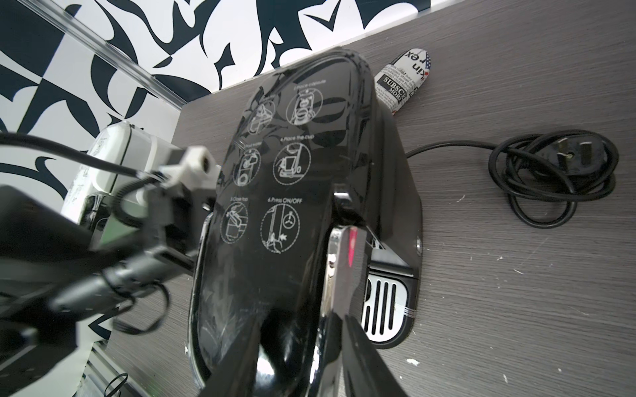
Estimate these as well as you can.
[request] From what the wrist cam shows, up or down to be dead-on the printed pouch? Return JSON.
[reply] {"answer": "up"}
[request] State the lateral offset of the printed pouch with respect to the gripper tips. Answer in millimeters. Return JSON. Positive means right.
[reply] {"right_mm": 135}
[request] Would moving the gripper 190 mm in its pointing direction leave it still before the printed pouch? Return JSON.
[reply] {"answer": true}
